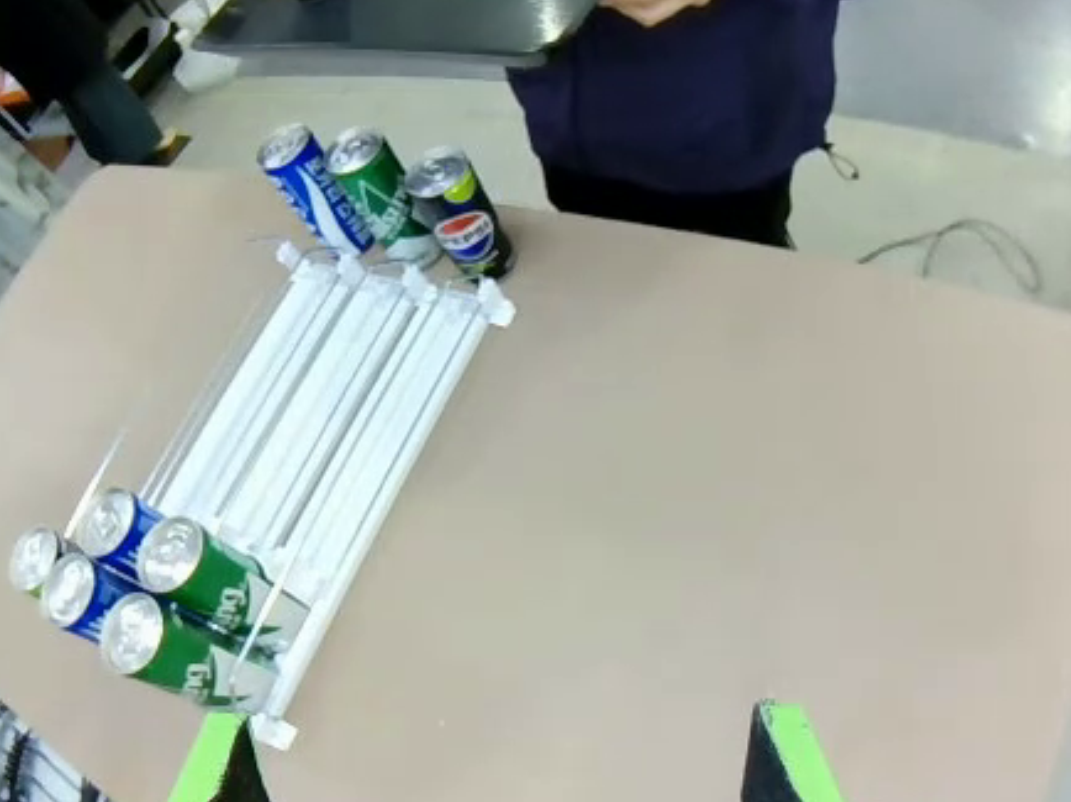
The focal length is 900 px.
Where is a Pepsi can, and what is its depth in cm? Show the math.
Location: (442, 186)
Edge pixels: (432, 231), (489, 201)
Apparent size = √((489 - 432)² + (231 - 201)²) = 64 px
Real size ≈ 4.9 cm
Depth = focal length × real size / apparent size = 900 × 4.9 / 64 = 68.9 cm
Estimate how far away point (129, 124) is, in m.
2.34
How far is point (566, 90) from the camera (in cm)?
81.6
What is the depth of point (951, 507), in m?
0.53
